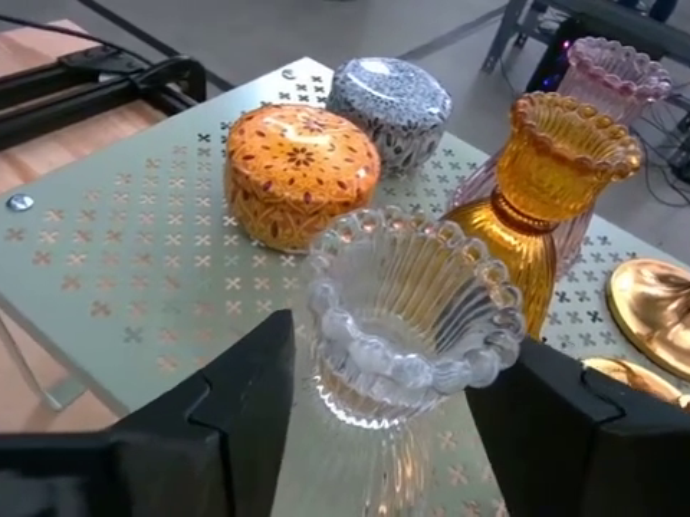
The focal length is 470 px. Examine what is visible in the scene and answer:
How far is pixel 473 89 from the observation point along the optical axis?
273.0 cm

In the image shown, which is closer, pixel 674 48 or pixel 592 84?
pixel 592 84

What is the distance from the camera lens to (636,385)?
18.2cm

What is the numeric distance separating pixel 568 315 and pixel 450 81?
279.9 centimetres

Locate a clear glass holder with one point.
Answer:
[408, 323]

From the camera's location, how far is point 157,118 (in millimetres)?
475

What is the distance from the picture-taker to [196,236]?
19.1 centimetres

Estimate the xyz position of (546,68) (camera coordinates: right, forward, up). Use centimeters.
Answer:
(112.1, 259.7, 105.7)

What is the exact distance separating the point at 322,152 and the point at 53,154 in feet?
1.128

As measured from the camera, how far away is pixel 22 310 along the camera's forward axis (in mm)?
153

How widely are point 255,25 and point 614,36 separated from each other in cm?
194.4

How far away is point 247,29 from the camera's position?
269.8cm

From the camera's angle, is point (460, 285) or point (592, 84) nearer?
point (460, 285)

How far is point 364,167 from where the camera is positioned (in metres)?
0.185

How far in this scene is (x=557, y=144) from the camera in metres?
0.129

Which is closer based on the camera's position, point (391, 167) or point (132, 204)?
point (132, 204)

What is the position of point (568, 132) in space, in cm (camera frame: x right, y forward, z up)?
(7.1, 14.8, 4.0)

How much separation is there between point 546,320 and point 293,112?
143 mm
